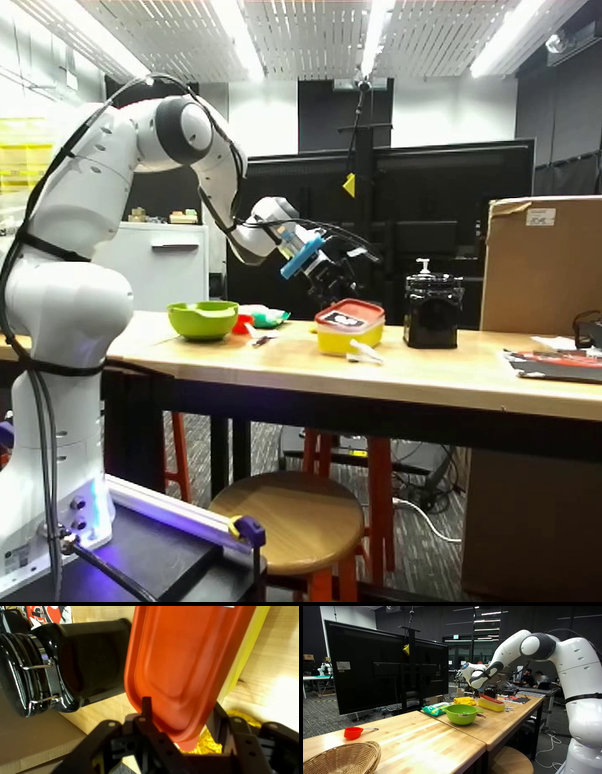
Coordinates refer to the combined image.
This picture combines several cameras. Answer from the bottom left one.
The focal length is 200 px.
What distance separates the lid at <179, 654> from point <258, 647> (cm)? A rough figure will do. 9
What's the distance from my viewpoint to the lid at <179, 654> (cm)? A rough figure will do. 18
Guess how far point <165, 653> is from the lens. In cm, please. A rough figure will do. 19
From the camera, how far is point <74, 629> (cm)? A rough figure will do. 25
Say which is more distant from the camera: point <66, 711> or point <258, 647>. point <66, 711>
Along the viewing direction, how far away is point <260, 642> (cm)? A rough figure will do. 20
